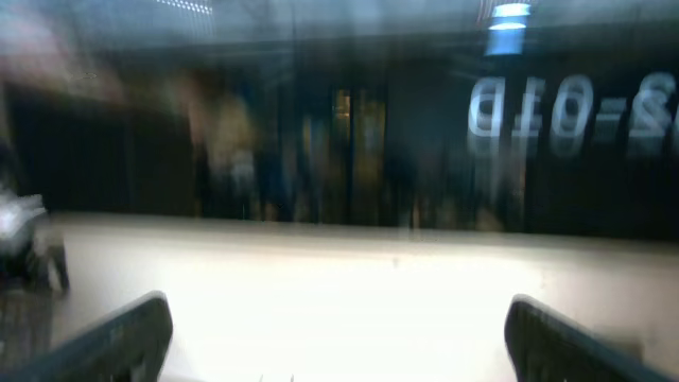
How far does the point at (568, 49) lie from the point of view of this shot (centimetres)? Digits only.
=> 122.6
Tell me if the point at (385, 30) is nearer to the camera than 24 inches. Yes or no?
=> no
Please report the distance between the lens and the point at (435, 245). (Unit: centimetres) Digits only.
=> 91.0
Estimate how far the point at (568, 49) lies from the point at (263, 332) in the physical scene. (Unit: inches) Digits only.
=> 54.0
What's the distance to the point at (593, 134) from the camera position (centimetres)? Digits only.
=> 124.0
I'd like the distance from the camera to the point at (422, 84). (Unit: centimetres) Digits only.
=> 132.9
